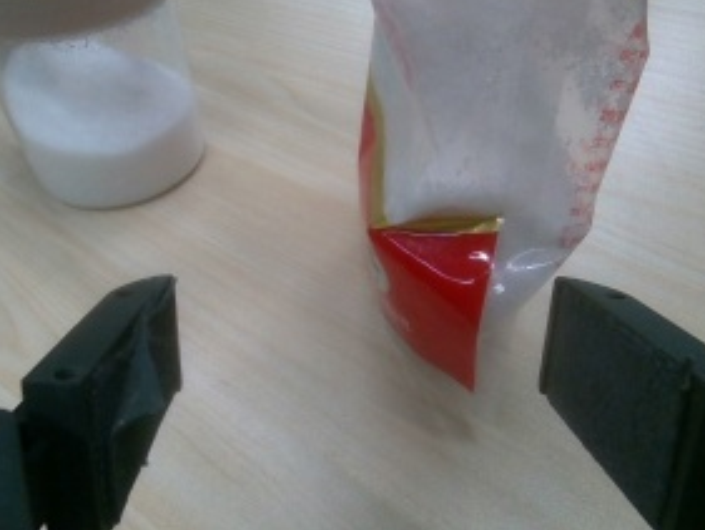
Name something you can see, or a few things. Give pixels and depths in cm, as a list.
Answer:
- jar [86,94]: 19.5 cm
- pouch [495,131]: 11.1 cm

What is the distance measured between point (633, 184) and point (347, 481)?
6.91 inches

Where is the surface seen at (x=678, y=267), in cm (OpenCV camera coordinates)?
(11.7, 0.1, 20.5)

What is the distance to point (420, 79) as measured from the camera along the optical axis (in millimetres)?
113

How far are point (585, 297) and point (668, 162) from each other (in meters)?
0.19

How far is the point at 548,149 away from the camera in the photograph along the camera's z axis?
0.362 ft

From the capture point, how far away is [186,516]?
14.1 centimetres

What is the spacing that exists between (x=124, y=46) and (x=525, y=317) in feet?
0.56

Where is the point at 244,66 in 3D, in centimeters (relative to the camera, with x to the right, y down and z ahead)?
(-6.6, -12.0, 32.6)

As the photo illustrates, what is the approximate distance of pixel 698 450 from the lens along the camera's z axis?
0.07m

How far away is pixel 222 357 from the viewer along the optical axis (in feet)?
0.58

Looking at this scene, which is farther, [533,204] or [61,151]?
[61,151]

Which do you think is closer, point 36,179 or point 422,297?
point 422,297

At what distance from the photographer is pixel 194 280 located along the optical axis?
7.96 inches

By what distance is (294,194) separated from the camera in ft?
0.78

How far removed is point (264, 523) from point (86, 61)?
16.3 centimetres

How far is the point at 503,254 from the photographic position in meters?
0.13
